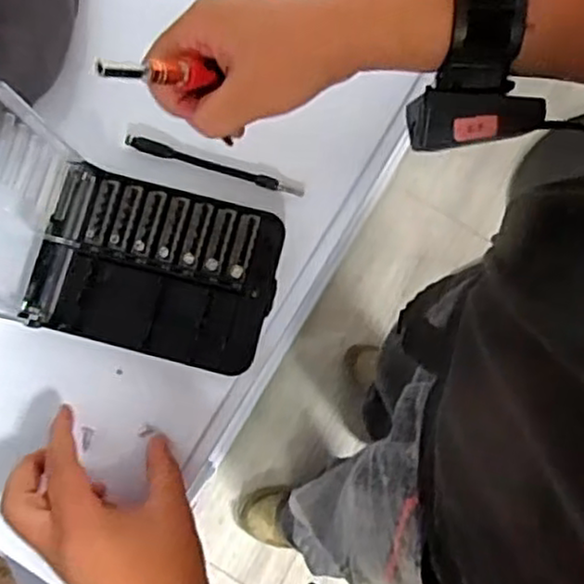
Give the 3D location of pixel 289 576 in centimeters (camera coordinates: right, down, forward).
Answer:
(-0.6, 53.4, 137.3)

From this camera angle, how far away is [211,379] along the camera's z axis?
0.458 metres

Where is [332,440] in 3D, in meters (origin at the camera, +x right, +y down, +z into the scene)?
(0.075, 0.278, 1.357)

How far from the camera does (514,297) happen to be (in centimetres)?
37.0

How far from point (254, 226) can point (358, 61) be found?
0.464ft

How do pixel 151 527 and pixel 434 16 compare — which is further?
pixel 151 527

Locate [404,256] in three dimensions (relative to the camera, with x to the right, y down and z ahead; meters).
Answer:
(0.224, -0.073, 1.421)

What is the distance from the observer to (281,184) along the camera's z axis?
0.480 m

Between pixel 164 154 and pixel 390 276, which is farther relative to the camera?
pixel 390 276

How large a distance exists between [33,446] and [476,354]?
0.290 meters

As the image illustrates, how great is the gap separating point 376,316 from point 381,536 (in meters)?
0.837

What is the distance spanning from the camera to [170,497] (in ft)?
1.374

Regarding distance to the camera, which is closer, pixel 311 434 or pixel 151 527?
pixel 151 527

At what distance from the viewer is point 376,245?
4.633 feet

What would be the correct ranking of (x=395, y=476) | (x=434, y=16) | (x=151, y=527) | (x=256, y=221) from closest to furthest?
(x=434, y=16), (x=151, y=527), (x=256, y=221), (x=395, y=476)

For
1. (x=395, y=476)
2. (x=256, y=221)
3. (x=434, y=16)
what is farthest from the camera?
(x=395, y=476)

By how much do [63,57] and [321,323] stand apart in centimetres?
97.0

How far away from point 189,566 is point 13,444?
0.154 metres

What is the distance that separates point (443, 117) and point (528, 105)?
0.047 meters

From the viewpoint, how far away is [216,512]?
1360 mm

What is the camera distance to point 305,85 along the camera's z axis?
0.358m

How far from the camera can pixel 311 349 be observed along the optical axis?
138.1 cm

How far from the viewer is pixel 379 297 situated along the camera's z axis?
1.419 meters
